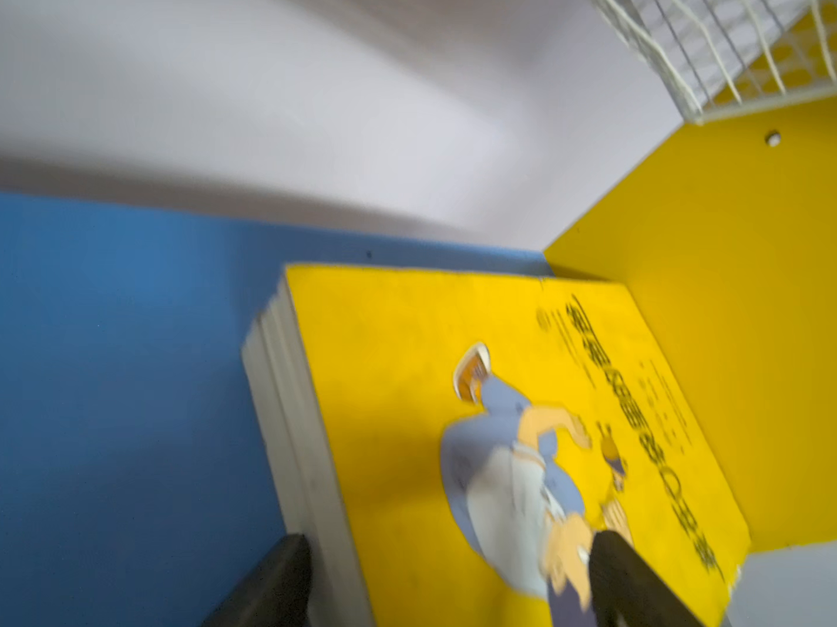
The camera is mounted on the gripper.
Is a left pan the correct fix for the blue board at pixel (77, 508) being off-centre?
yes
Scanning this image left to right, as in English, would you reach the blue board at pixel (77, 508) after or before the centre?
before
